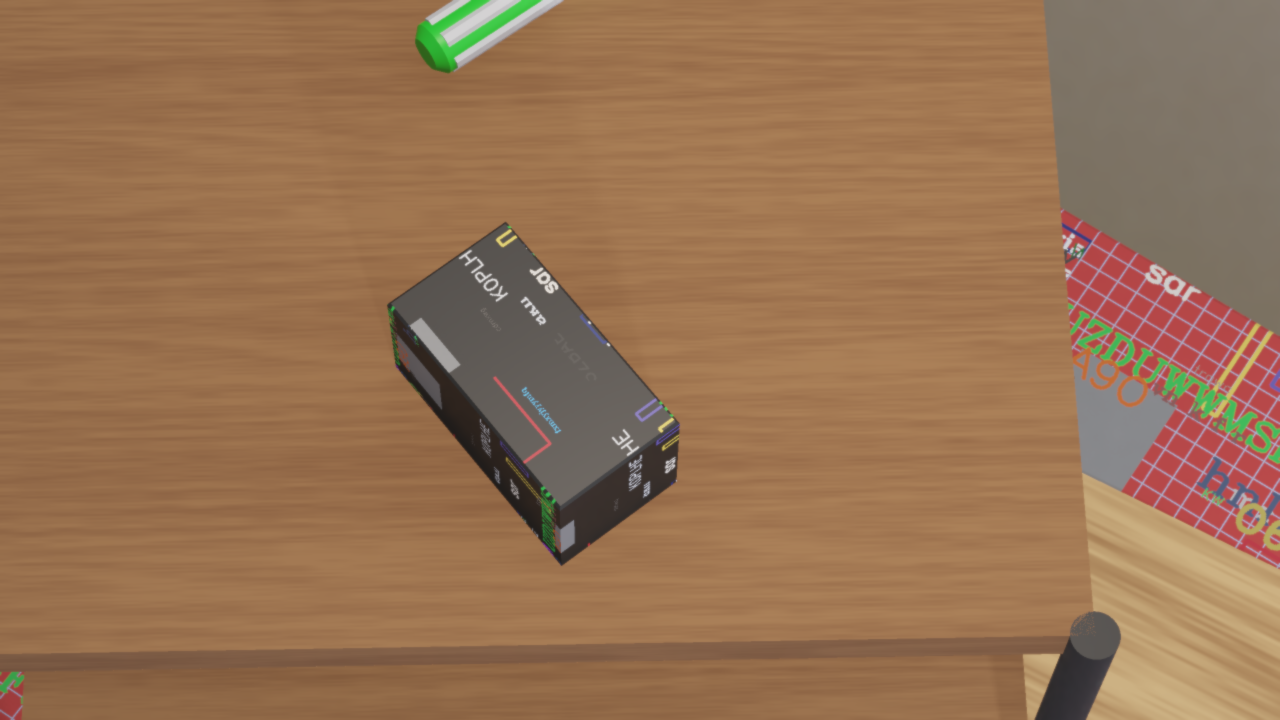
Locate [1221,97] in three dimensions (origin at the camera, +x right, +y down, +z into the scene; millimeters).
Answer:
(309, -139, 1750)

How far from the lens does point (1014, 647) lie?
902 mm

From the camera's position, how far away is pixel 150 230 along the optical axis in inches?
37.02

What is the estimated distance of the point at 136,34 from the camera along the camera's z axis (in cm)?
96.6

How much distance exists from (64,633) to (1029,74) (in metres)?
0.321

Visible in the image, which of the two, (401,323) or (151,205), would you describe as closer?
(401,323)

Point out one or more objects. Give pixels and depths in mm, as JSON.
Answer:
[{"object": "box", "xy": [534, 392], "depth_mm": 874}]

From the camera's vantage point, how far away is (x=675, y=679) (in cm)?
103.7

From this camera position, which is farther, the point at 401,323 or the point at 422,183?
the point at 422,183

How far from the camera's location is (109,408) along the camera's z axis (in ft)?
3.011

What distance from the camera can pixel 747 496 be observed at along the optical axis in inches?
35.80

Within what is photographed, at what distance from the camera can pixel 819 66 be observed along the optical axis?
964mm

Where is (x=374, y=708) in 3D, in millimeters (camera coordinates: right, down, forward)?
(-83, 109, 1032)

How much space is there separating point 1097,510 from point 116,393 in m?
0.447

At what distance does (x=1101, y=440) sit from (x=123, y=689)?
0.403 m

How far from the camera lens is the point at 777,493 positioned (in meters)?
0.910

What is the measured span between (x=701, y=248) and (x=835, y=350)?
49mm
